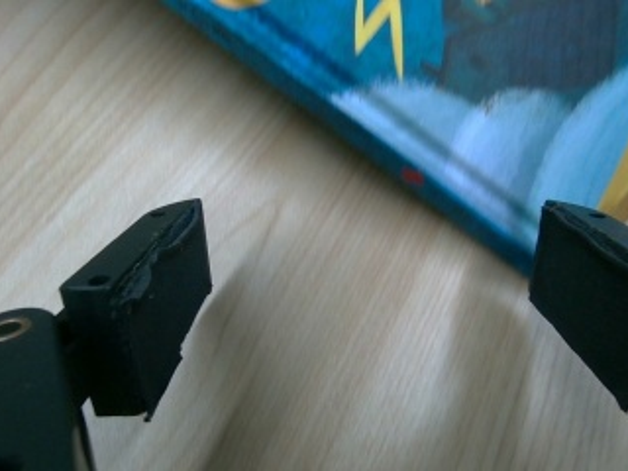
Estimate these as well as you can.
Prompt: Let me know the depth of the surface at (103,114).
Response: about 132mm

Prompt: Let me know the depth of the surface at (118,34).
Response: about 146mm

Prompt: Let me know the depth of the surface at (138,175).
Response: about 123mm

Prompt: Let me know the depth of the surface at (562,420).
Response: about 96mm

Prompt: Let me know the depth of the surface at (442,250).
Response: about 114mm

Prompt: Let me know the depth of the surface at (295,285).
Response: about 110mm

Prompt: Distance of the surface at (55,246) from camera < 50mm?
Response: no

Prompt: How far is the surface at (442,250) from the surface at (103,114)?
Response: about 108mm

